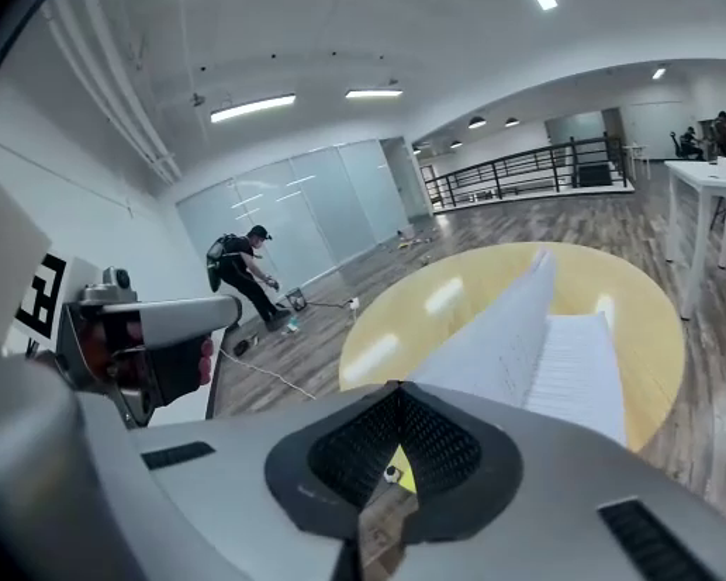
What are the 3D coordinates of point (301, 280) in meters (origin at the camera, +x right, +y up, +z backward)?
(-1.198, 0.187, -4.180)

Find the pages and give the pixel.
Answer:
(580, 369)

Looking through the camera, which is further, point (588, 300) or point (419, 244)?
point (419, 244)

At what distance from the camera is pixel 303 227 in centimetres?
403.6

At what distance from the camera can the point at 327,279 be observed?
404.3 cm

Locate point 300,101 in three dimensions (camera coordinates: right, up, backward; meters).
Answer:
(-1.369, 3.637, -3.348)

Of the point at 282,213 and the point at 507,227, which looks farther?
the point at 282,213

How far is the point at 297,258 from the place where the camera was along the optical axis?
4.078 m

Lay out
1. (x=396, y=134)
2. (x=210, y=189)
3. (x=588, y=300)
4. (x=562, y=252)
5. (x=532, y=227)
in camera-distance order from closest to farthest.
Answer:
1. (x=588, y=300)
2. (x=562, y=252)
3. (x=532, y=227)
4. (x=210, y=189)
5. (x=396, y=134)

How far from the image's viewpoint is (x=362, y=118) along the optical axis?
4070 mm

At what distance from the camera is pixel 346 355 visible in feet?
1.356

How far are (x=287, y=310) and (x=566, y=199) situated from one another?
499.8cm

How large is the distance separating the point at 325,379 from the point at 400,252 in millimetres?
2567

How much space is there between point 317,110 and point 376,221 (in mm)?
2704

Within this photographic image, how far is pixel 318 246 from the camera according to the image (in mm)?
4229

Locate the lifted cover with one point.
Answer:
[495,332]

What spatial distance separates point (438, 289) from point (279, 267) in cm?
390.7

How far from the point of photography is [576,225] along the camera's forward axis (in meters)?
1.665

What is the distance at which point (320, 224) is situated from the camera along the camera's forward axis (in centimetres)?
417.3
